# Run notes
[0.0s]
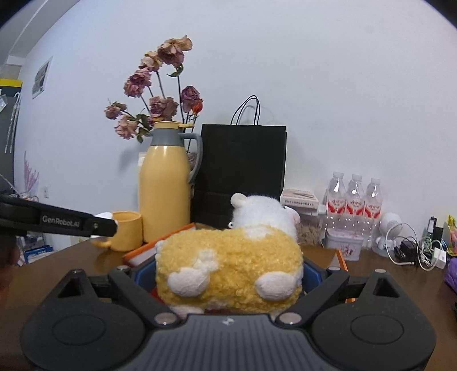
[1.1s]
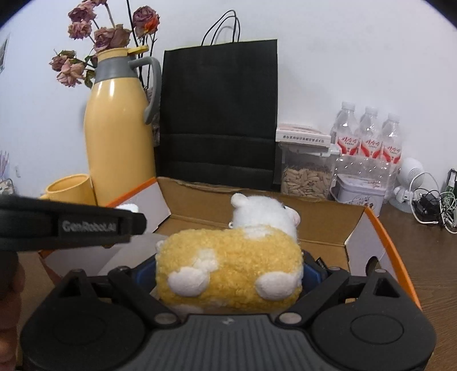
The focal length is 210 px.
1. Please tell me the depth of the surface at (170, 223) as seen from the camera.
That's 33cm.
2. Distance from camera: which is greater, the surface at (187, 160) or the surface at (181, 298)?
The surface at (187, 160), it's more distant.
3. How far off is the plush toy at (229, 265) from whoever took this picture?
Around 9cm.
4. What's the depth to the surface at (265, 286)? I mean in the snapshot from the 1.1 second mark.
Depth: 9cm.
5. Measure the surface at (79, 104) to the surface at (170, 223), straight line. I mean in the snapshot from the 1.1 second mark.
Approximately 67cm.
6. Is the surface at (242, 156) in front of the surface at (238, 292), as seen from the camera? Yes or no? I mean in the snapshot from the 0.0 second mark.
No.
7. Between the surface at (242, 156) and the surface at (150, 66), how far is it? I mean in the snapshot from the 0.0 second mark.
About 39cm apart.
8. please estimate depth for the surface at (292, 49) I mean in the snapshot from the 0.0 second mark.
Around 56cm.
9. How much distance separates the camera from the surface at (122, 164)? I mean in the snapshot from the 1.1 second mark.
That's 34cm.
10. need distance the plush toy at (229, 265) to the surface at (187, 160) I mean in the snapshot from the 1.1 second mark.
Best guess: 39cm.
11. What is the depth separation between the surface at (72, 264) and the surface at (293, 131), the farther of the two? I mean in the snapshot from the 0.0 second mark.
26cm farther.
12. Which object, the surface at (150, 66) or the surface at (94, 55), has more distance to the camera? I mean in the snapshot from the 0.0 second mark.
The farther one is the surface at (94, 55).
